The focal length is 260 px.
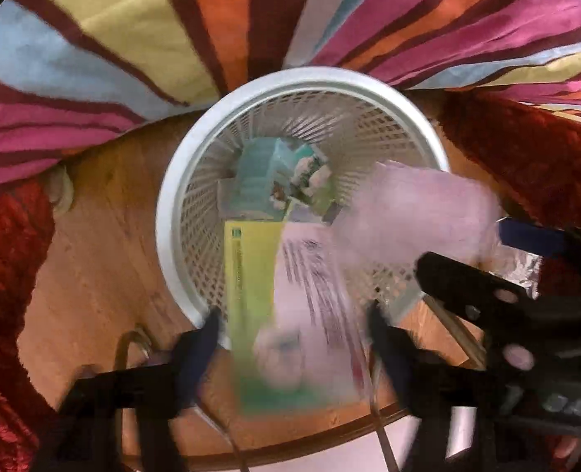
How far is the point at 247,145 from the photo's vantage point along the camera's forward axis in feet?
0.890

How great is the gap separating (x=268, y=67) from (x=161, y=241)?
0.135 meters

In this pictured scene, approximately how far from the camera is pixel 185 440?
561 millimetres

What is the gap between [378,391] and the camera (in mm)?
645

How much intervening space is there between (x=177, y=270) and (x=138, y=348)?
387mm

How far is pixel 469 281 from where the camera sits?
0.072m

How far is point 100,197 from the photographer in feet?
1.059

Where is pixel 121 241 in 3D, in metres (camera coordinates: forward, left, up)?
(0.354, 0.280, -0.006)

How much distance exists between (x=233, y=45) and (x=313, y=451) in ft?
3.112

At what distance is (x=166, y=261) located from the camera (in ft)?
0.528

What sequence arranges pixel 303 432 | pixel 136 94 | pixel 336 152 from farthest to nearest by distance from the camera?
1. pixel 303 432
2. pixel 336 152
3. pixel 136 94

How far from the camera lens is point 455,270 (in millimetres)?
80

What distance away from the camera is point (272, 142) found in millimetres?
266

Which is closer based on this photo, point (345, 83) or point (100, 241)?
point (345, 83)

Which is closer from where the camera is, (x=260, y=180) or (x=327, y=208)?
(x=260, y=180)

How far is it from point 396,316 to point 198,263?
19.4cm

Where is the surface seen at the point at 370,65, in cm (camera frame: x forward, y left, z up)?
(15.5, -6.0, 13.0)

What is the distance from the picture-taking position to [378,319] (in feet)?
0.297

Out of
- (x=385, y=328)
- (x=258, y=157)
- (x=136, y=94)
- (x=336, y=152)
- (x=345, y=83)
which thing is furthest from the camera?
(x=336, y=152)

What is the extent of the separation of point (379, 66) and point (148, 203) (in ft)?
1.162

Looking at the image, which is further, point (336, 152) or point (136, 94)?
point (336, 152)

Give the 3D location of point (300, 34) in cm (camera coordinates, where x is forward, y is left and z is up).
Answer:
(9.5, -0.5, 9.9)

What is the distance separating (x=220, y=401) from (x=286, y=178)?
0.562 metres
